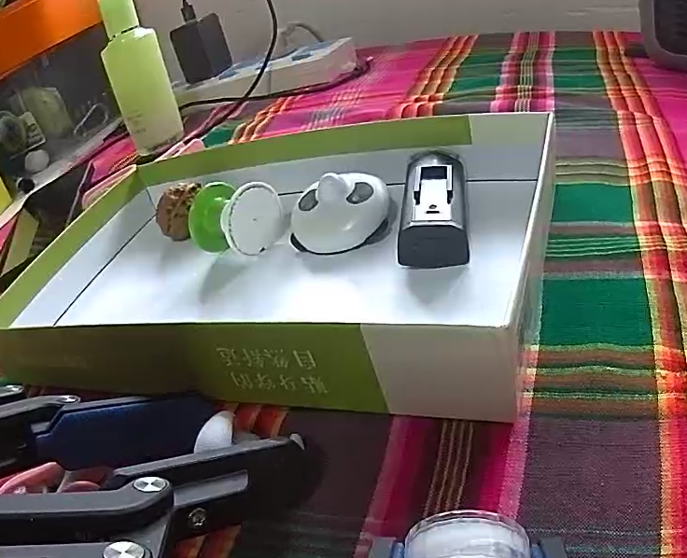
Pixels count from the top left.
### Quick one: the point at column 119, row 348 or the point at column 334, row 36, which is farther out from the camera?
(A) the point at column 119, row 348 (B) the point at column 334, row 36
(B) the point at column 334, row 36

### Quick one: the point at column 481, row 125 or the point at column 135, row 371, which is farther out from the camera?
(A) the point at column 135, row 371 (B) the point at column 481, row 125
(B) the point at column 481, row 125

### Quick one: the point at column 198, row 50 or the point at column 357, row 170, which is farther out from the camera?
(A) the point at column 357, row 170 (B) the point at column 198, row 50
(B) the point at column 198, row 50

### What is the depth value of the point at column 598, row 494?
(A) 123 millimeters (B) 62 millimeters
(A) 123 millimeters

